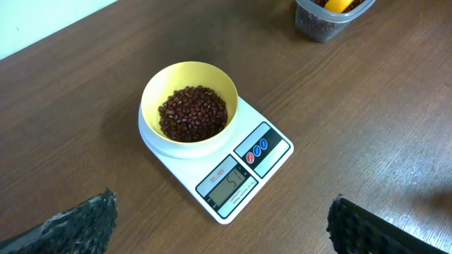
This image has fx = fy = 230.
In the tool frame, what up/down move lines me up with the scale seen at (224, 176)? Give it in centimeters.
12.3 cm down
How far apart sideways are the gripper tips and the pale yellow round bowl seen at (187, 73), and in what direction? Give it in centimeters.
5.4 cm to the left
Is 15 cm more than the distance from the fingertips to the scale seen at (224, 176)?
no
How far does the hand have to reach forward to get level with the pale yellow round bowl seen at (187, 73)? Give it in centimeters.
25.0 cm
